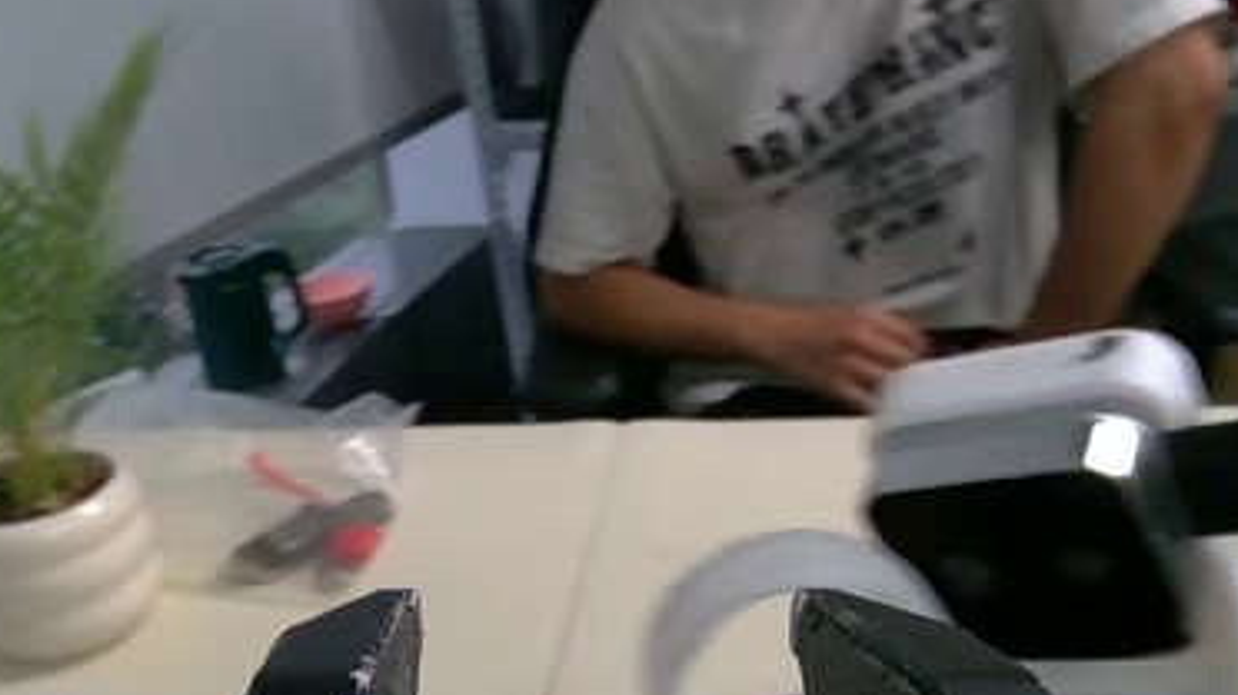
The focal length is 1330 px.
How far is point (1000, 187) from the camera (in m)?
1.045
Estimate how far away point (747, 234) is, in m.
1.125
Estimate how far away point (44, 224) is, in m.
0.568
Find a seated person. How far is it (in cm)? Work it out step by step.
Pixel: (883, 51)
Opposite edges: (590, 15), (1209, 146)
Span in the image = sqrt((1209 - 590)**2 + (146 - 15)**2) = 633 px
Actual span ~ 49.0 cm
Distance from the camera = focal length * actual span / span in the image = 1330 * 49.0 / 633 = 103.0 cm
